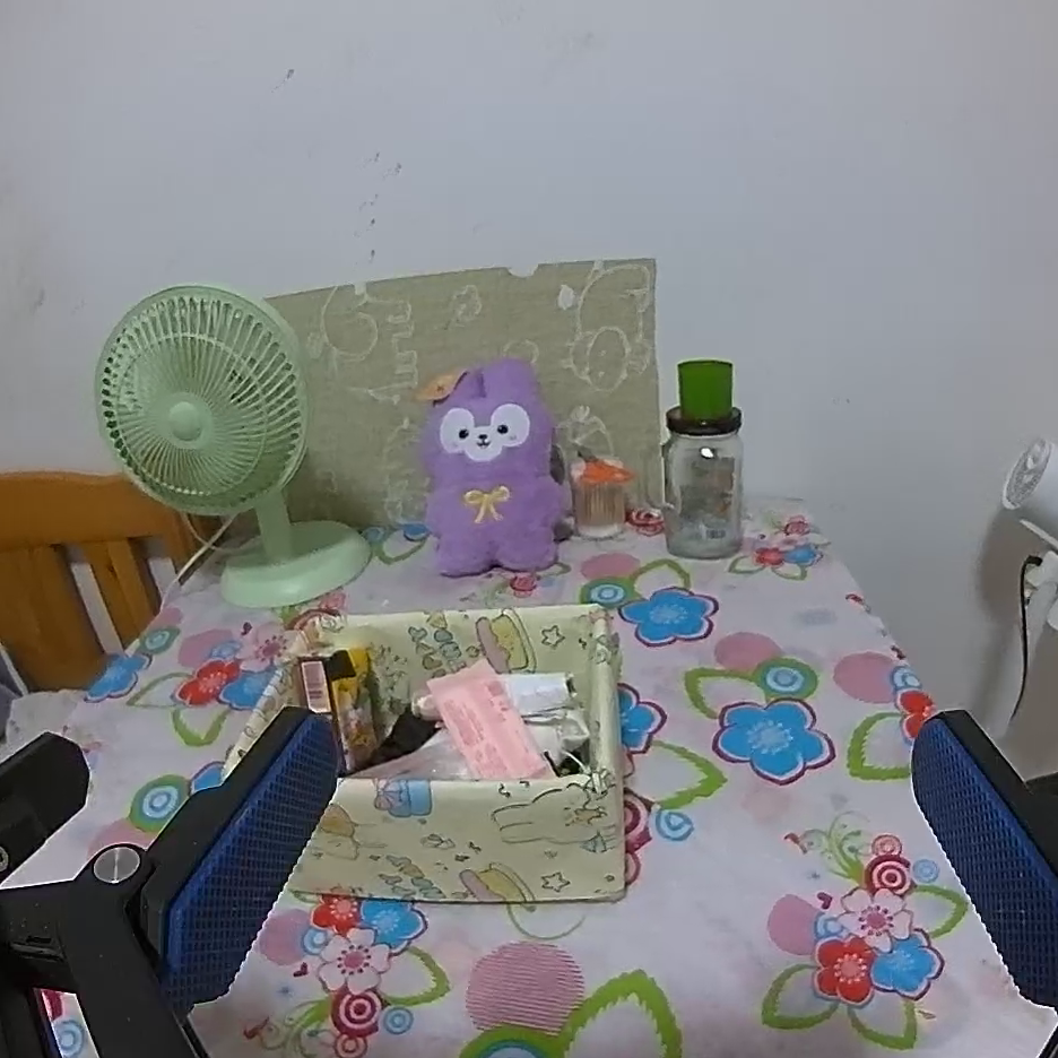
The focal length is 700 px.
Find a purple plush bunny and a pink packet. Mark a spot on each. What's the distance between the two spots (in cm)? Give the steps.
Purple plush bunny: at (487, 439), depth ≈ 66.5 cm
Pink packet: at (487, 729), depth ≈ 35.3 cm
Gap in the image plane ≈ 19.7 cm
Depth gap = 66.5 - 35.3 = 31.2 cm
Total distance = √(gap in the image plane² + depth gap²) = √(19.7² + 31.2²) = 36.9 cm
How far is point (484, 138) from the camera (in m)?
0.64
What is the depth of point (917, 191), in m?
0.68
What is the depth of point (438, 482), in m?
0.67
